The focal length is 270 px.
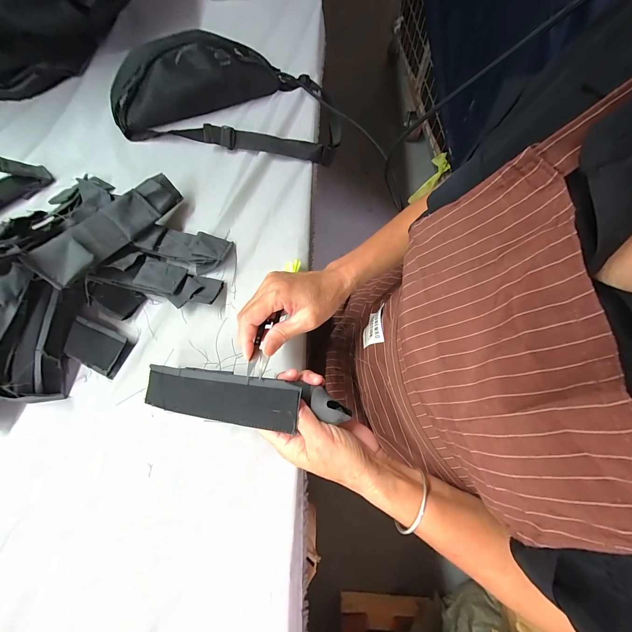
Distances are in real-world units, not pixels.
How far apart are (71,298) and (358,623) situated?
108.6 cm

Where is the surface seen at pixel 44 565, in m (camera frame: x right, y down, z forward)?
(-0.276, 0.253, 0.277)

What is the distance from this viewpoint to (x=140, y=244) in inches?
14.30

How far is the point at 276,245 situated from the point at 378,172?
43.27 inches

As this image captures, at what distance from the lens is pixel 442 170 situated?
100.1 centimetres

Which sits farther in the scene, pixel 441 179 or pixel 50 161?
pixel 441 179

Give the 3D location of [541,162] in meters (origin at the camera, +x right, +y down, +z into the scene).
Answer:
(0.136, -0.093, 0.164)

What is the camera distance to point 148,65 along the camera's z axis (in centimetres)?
41.9

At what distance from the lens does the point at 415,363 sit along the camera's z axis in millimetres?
242

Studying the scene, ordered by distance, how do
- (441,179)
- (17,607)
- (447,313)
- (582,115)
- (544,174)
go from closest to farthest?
(582,115) → (544,174) → (447,313) → (17,607) → (441,179)

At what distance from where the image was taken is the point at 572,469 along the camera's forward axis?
139 mm

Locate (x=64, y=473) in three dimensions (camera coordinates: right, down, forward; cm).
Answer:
(-28.7, 17.9, 31.0)

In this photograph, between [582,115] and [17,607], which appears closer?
[582,115]

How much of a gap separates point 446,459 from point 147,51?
68.0 cm

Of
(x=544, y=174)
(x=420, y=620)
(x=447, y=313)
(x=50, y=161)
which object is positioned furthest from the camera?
(x=420, y=620)

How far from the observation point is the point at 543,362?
0.153 metres

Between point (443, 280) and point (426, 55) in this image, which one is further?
point (426, 55)

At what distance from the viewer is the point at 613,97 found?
0.132 meters

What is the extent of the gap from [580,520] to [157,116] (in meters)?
0.683

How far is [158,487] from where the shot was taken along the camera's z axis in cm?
30.3

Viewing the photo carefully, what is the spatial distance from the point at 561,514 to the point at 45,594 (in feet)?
1.465

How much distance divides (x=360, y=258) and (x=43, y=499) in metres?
0.442

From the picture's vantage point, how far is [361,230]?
1.429 metres
